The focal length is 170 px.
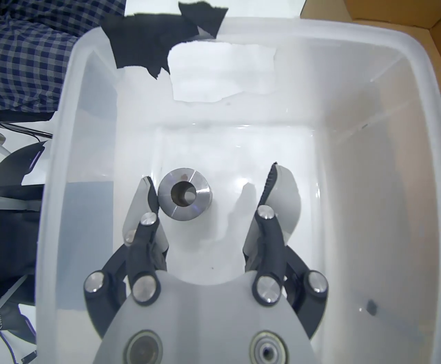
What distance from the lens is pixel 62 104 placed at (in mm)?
79

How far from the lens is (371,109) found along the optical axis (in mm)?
103

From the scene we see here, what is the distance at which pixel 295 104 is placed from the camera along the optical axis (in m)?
0.138

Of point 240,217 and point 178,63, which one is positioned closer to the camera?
point 178,63

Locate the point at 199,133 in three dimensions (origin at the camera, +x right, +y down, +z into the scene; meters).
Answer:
(-0.016, -0.043, 0.173)

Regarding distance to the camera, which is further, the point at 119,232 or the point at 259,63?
the point at 119,232

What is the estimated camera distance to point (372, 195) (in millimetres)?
108

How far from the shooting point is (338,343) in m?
0.131

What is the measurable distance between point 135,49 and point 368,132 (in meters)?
0.162

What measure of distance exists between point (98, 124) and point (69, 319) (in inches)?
4.22

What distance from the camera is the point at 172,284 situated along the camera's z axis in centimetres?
5.8

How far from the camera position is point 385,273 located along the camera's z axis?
95 mm

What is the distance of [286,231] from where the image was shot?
8.4cm

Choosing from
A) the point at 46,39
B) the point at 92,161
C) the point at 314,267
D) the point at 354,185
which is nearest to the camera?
the point at 92,161

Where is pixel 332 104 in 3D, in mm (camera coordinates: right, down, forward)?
(101, -60, 134)

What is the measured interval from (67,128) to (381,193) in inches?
7.42

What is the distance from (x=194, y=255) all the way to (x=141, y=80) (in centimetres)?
15.4

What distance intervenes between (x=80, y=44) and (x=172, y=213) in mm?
111

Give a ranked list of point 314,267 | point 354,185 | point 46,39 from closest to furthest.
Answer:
1. point 354,185
2. point 314,267
3. point 46,39

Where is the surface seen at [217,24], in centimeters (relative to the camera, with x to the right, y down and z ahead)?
(0.2, -7.7, 7.9)

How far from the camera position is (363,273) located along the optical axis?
11.4 centimetres

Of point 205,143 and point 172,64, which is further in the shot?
point 205,143

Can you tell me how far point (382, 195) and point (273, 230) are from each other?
0.280 ft
